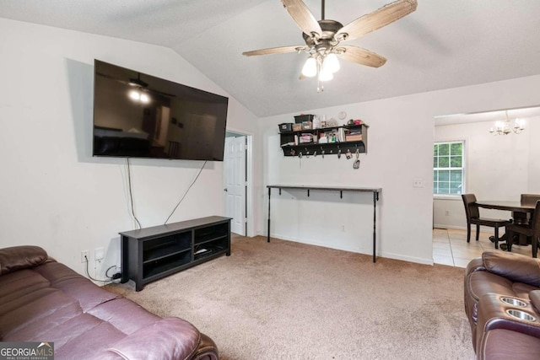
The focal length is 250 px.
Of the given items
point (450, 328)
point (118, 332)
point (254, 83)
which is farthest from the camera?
point (254, 83)

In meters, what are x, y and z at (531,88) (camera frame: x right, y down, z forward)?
(2.94, -1.03, 2.83)

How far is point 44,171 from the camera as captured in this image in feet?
7.55

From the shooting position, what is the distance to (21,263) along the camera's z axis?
1.83 meters

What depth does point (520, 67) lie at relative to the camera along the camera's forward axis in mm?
2711

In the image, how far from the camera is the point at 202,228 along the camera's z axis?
334 centimetres

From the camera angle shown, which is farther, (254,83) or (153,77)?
(254,83)

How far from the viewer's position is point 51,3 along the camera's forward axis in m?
2.01

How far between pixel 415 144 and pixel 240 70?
8.56 feet

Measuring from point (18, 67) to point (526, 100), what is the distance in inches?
201

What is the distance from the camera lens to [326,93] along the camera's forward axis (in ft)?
12.3

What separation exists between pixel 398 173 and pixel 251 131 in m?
2.53

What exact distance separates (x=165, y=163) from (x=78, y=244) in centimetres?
127

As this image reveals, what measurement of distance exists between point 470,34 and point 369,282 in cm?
267

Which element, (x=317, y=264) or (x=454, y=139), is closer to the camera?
(x=317, y=264)

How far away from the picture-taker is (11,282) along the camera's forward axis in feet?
5.31

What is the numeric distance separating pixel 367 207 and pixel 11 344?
12.4ft

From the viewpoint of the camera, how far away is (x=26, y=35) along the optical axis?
2195 millimetres

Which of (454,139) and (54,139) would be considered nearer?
(54,139)

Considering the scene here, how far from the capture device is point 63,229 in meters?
2.42

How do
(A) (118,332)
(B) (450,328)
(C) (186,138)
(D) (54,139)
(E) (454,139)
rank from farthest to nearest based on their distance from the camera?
1. (E) (454,139)
2. (C) (186,138)
3. (D) (54,139)
4. (B) (450,328)
5. (A) (118,332)

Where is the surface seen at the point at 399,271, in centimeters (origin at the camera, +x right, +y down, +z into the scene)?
(161, 113, 314)

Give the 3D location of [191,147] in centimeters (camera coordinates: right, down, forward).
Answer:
(-100, -41, 322)
